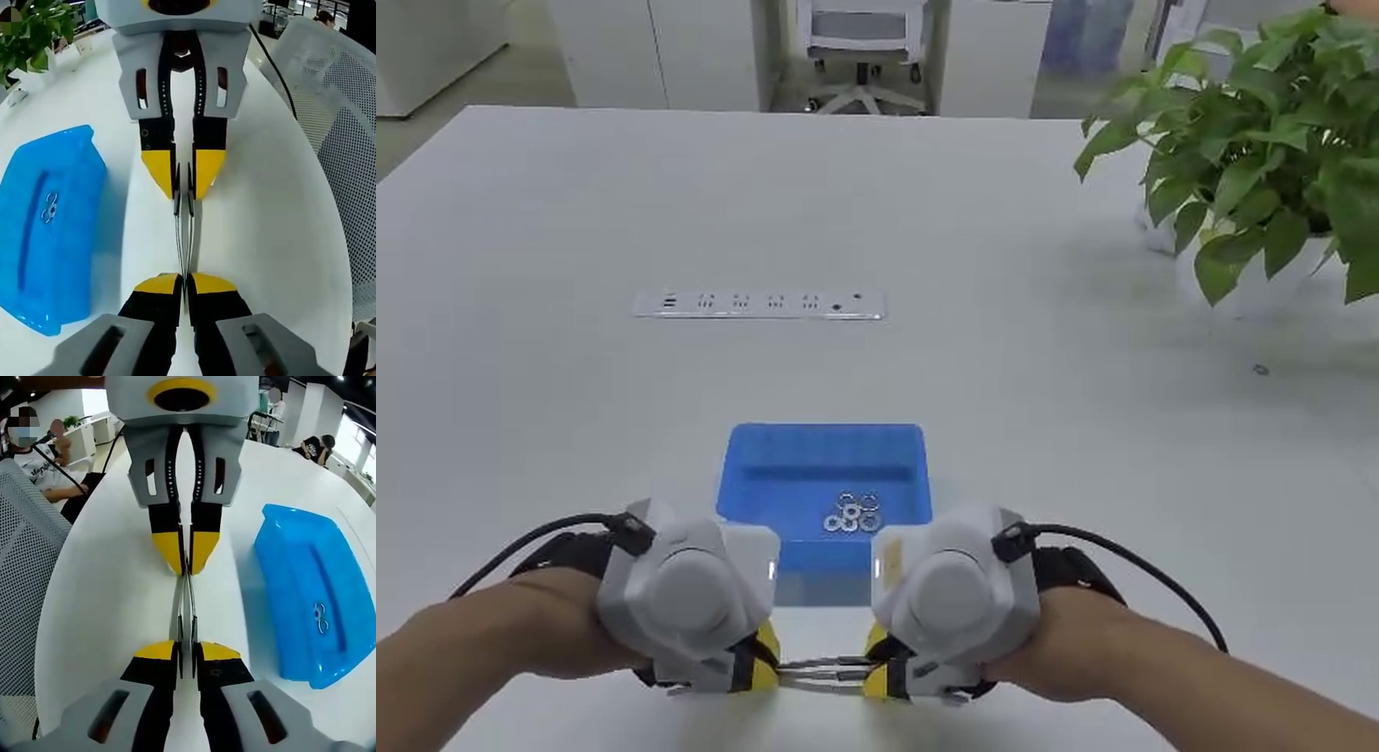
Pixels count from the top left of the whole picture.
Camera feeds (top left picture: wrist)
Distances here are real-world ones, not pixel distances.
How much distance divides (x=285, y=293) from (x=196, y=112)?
14.9cm

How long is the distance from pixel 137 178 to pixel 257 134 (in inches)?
5.49

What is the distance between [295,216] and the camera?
0.457 feet

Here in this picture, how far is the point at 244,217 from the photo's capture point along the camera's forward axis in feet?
0.466

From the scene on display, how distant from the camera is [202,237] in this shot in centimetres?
13.6

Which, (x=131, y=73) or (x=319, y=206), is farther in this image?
(x=319, y=206)

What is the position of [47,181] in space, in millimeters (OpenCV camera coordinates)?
(-172, -10, 170)

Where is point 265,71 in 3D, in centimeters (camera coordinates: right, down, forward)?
(15.8, -23.6, 28.0)

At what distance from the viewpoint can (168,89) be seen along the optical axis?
108 mm

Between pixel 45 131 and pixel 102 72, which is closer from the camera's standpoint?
pixel 45 131

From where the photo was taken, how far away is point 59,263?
8.5 cm

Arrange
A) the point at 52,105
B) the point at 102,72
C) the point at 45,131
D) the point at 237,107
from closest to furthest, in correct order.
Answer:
the point at 237,107, the point at 45,131, the point at 52,105, the point at 102,72

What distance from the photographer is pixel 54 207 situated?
0.150m

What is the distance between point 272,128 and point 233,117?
0.115 m

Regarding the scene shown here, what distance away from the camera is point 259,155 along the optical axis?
17.4cm

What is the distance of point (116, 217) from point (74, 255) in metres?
0.053

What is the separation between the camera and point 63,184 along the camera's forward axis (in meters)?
0.166
